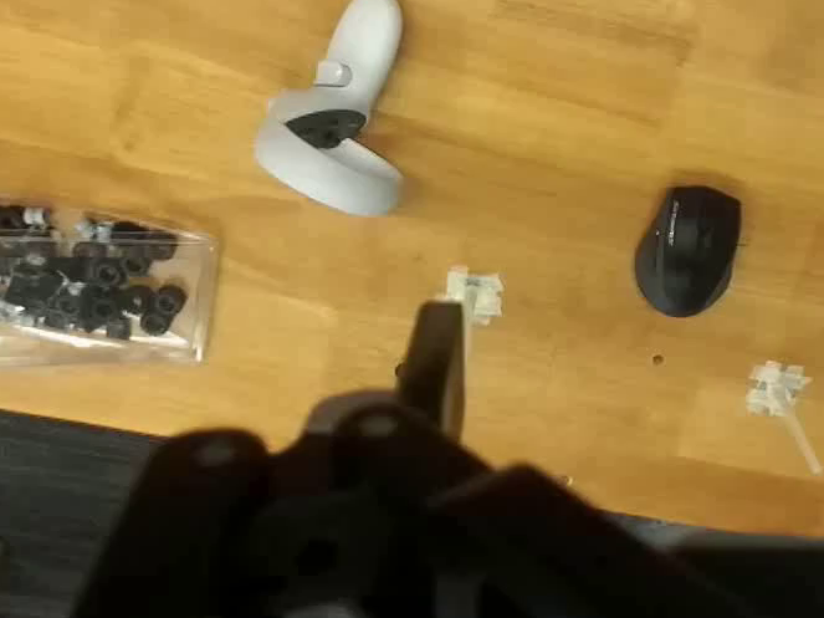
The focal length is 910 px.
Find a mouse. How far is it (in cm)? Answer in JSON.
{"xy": [695, 229], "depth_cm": 63.3}
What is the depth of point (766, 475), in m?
0.751
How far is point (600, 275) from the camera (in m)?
0.666
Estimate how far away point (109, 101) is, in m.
0.594
